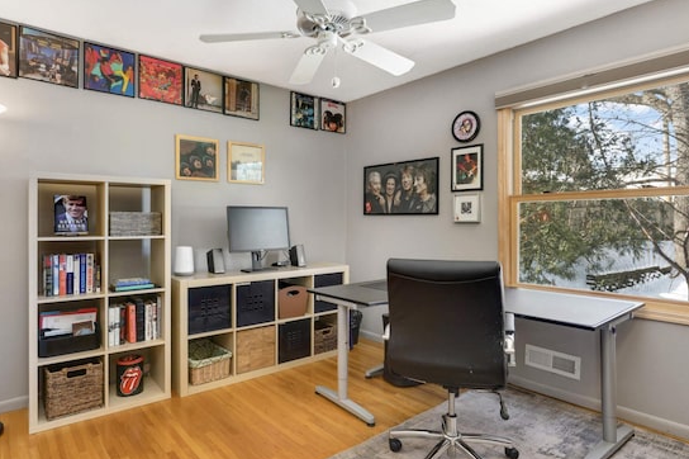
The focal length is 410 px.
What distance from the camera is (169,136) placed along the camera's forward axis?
327 cm

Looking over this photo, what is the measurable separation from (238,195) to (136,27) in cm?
153

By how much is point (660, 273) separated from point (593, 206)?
55 centimetres

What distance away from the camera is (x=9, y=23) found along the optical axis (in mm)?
2576

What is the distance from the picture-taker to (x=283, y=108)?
3.97 metres

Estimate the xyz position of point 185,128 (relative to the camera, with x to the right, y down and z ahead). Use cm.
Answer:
(-132, -83, 336)

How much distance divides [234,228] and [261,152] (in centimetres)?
85

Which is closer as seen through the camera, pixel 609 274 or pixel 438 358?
pixel 438 358

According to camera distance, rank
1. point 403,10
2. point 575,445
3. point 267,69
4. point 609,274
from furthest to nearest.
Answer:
point 267,69 > point 609,274 > point 575,445 > point 403,10

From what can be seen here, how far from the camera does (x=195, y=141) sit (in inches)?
134

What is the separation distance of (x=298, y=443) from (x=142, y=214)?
1.79 metres

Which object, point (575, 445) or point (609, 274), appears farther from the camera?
point (609, 274)

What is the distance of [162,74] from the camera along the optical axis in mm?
3197

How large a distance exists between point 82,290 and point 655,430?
360 centimetres

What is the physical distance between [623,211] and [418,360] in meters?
1.76

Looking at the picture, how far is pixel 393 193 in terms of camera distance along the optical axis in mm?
4041

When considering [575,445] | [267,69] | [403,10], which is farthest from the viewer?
[267,69]

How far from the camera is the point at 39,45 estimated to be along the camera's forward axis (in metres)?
2.69

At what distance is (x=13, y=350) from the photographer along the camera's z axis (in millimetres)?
2646

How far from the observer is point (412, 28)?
270 cm

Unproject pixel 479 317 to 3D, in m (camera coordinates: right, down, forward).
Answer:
(0.60, 0.39, 1.85)

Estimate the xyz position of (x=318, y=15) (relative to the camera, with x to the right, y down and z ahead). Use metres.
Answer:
(-0.13, -1.02, 1.96)

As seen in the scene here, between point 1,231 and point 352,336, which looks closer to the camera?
point 1,231
